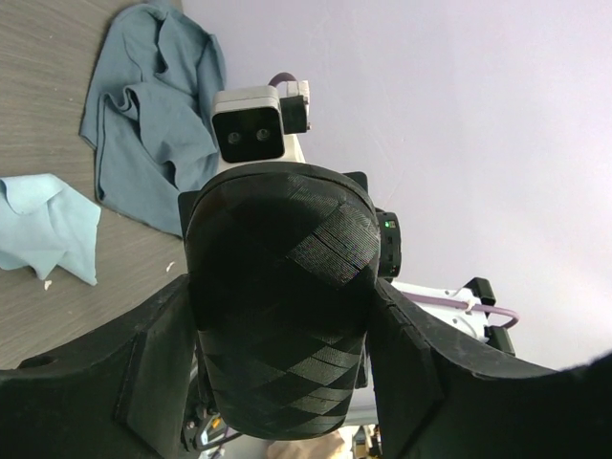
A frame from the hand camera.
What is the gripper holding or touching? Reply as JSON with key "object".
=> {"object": "dark rounded object with a diamond-patterned surface"}
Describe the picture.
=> A wide-angle view shows a dark, diamond-patterned object between black gripper fingers, with blue-toned cloths on a wooden surface at left and white and black robot equipment behind it against a pale background.
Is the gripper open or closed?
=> Partly open
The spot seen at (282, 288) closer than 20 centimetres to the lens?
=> Yes.
